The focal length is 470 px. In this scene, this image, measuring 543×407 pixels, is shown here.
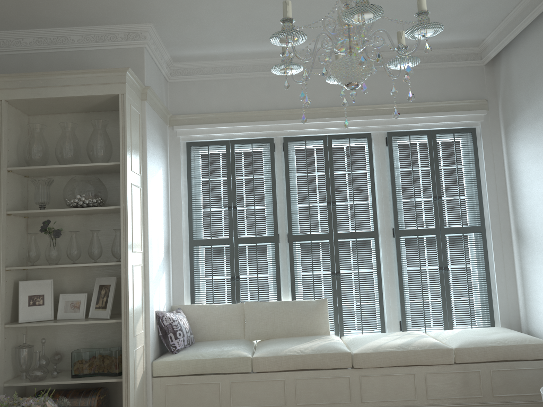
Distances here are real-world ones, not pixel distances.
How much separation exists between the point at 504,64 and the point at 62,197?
4.09 metres

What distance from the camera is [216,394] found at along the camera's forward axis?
3.64 meters

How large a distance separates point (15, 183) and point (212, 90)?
6.60ft

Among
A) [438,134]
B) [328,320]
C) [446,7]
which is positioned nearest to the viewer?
[446,7]

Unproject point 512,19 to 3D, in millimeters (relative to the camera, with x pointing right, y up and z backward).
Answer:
(2062, 1577, -4024)

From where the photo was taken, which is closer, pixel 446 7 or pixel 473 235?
pixel 446 7

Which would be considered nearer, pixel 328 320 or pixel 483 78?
pixel 328 320

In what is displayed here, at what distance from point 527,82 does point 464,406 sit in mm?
2746

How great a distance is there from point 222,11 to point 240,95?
1.05 meters

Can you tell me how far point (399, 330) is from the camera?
4.45 meters

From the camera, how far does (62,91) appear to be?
349 centimetres

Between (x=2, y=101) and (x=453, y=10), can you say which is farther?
(x=453, y=10)

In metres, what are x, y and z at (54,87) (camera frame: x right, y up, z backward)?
(-1.61, 0.86, -3.49)

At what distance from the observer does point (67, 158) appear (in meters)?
3.60

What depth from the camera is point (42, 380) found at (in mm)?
3362

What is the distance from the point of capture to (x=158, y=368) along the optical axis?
144 inches

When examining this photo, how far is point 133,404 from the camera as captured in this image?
10.9 ft

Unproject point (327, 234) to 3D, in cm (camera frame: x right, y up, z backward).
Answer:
(54, -30, -451)

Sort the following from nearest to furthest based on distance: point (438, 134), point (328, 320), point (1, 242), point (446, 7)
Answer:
1. point (1, 242)
2. point (446, 7)
3. point (328, 320)
4. point (438, 134)

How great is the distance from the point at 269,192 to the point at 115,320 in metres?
1.93

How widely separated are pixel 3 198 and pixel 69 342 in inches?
47.4

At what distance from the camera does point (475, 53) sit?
4.67 meters

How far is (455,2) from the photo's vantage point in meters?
3.79
